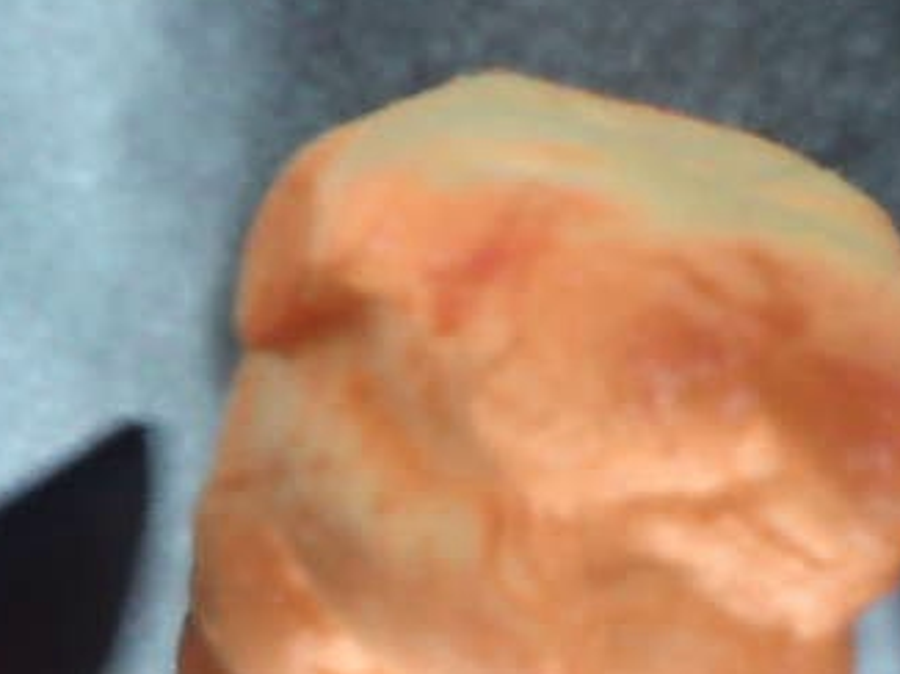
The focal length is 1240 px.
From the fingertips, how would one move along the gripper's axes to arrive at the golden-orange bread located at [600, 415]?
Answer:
right: 4 millimeters, up: 28 millimeters, back: 36 millimeters
